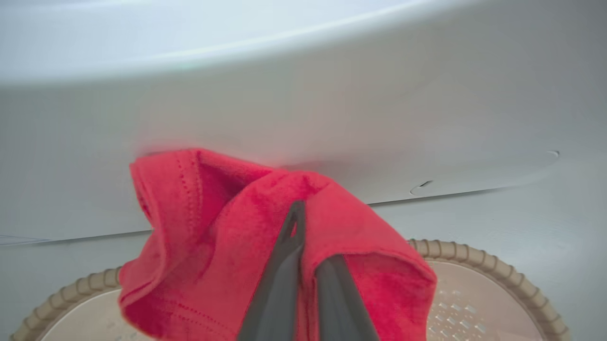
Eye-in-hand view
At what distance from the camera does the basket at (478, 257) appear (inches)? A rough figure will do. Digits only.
4
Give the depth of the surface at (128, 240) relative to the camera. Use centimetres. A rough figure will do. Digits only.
25
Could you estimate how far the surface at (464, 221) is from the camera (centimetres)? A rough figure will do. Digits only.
29
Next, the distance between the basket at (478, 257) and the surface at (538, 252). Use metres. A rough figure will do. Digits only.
0.29
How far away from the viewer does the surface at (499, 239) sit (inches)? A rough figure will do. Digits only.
11
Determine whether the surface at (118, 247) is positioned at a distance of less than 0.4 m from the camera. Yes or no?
yes
